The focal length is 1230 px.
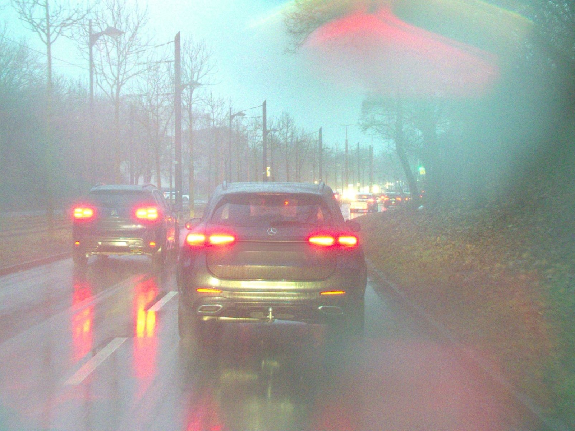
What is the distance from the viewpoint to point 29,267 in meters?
23.3

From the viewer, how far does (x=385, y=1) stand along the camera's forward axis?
28.7 metres

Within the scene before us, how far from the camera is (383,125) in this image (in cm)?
1120

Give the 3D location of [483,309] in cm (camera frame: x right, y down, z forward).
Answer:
(215, 103, 1353)

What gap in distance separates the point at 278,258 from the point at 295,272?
20 cm

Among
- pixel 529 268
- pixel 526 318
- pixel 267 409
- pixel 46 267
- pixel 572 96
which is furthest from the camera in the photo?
pixel 572 96

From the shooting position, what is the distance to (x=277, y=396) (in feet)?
36.6

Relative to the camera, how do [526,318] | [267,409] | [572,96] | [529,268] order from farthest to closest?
[572,96] → [529,268] → [526,318] → [267,409]

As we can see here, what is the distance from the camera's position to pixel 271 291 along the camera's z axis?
11.2 meters

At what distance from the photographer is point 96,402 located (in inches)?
432

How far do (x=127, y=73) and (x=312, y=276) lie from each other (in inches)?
1199

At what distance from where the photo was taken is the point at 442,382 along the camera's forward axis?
1116 centimetres

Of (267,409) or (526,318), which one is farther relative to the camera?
(526,318)

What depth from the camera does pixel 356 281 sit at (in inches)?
442

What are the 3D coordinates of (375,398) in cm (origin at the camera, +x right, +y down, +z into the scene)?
(79, 164, 1112)

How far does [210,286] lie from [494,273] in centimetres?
732

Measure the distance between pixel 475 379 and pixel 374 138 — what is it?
236 cm

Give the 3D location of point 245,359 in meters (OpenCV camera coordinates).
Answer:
(-0.38, 1.30, 11.20)

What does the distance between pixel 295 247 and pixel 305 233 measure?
0.51 feet

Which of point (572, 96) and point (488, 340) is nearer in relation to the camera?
point (488, 340)

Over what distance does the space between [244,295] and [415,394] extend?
178 cm

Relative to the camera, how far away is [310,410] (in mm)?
11088

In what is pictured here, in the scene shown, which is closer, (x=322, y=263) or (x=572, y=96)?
(x=322, y=263)
